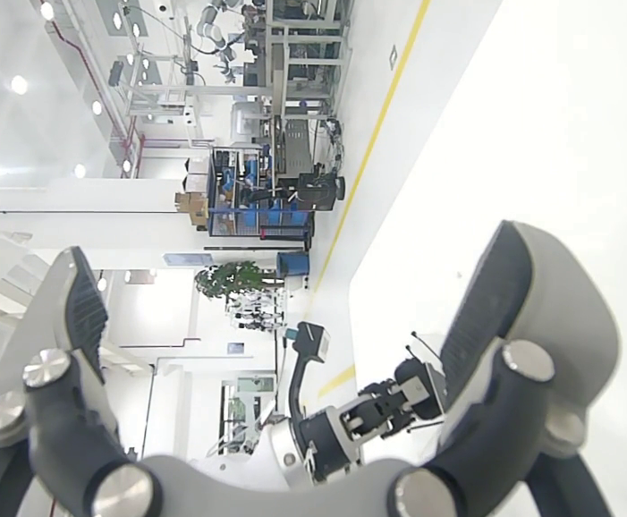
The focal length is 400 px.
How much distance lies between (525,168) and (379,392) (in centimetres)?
24.6

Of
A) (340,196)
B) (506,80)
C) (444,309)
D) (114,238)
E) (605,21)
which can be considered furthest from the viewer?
(114,238)

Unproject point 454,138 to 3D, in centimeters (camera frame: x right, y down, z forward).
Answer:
(15.5, -13.6, 44.6)

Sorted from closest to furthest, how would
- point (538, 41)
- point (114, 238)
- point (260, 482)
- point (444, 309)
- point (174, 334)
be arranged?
point (538, 41), point (260, 482), point (444, 309), point (114, 238), point (174, 334)

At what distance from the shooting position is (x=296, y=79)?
183.15 inches

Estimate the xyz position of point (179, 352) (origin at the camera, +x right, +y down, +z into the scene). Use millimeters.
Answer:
(-2863, 1944, 8391)

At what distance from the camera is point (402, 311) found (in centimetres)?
61.8

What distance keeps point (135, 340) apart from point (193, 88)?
6.077m

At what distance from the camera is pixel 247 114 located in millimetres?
4682

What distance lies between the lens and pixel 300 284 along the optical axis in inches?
275.01

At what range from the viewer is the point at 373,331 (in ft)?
2.502

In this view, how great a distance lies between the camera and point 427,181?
0.527 m

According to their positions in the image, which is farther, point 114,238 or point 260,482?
point 114,238

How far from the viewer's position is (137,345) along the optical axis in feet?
27.773

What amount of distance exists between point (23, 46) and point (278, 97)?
7.977m

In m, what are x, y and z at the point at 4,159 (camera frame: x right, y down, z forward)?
(-6.399, -2.045, 7.489)

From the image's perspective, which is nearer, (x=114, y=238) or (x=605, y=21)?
(x=605, y=21)

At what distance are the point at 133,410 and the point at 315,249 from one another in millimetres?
5844

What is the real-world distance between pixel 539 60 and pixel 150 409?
9.482m

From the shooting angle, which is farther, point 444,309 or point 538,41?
point 444,309

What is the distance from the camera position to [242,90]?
14.738 ft

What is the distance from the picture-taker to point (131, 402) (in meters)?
8.686

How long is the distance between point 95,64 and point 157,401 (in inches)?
325.89
